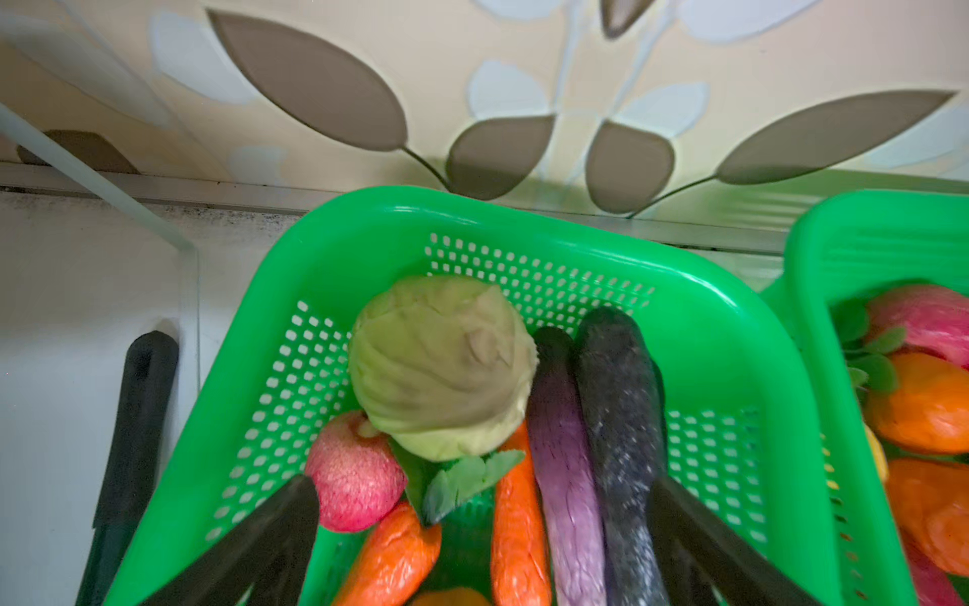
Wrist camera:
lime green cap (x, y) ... not in frame
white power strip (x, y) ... no white power strip in this image
